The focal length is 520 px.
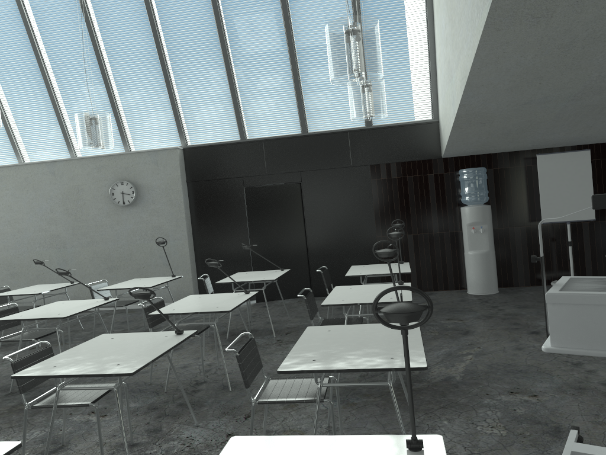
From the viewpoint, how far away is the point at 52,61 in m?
8.22

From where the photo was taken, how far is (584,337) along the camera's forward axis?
2.37 m

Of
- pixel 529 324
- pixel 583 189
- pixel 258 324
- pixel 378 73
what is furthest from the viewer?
pixel 583 189

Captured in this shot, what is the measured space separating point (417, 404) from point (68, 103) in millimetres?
7417

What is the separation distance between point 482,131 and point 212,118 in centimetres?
407

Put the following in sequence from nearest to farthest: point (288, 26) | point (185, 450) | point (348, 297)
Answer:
point (185, 450) → point (348, 297) → point (288, 26)

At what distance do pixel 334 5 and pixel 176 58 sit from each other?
8.18ft

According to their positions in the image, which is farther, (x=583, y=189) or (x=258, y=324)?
(x=583, y=189)

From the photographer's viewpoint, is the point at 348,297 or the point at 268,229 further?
the point at 268,229

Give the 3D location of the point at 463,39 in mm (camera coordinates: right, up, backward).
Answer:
(1479, 1736, -4849)

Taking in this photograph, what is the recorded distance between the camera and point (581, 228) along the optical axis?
7.49 metres

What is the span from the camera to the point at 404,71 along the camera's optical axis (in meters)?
7.58

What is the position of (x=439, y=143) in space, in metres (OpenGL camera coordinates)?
(2.02, 1.24, -7.78)

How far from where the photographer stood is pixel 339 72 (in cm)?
344

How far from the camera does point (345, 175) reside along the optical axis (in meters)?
8.06

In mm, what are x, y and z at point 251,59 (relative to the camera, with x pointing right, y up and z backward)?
(-775, 2511, -7853)

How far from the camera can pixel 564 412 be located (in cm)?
331

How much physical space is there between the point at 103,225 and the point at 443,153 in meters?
5.48

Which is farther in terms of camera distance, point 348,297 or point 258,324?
point 258,324

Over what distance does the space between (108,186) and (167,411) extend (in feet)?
18.0

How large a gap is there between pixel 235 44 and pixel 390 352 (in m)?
6.30

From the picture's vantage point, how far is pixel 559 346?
8.00 ft

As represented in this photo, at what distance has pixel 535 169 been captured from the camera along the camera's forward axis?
7.56 m
